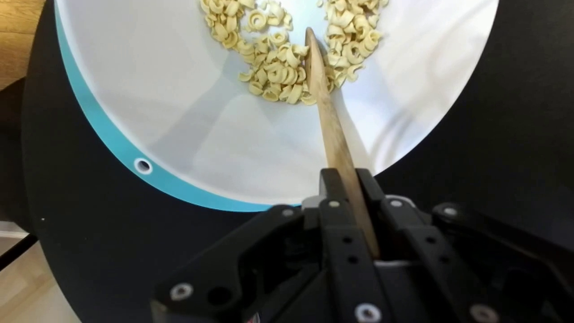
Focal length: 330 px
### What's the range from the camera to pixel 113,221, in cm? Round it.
Roughly 47 cm

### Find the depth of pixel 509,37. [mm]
Roughly 361 mm

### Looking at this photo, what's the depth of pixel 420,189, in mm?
Roughly 433 mm

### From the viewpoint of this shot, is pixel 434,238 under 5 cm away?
No

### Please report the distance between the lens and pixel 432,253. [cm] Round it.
Roughly 9 cm

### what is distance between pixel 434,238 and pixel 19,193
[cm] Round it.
Roughly 100 cm

